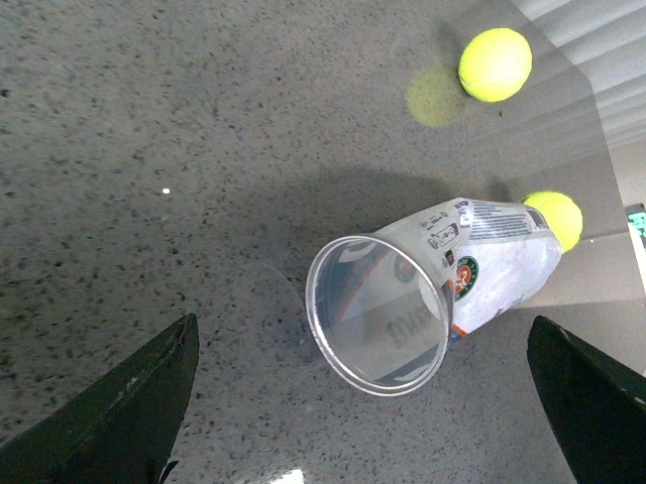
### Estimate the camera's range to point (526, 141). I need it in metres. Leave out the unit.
0.56

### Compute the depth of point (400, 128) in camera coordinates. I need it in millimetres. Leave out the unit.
322

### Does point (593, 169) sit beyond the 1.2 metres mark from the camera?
No.

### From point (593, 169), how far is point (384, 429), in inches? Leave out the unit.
33

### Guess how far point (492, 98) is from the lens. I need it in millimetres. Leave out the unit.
403

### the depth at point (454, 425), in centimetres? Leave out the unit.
29

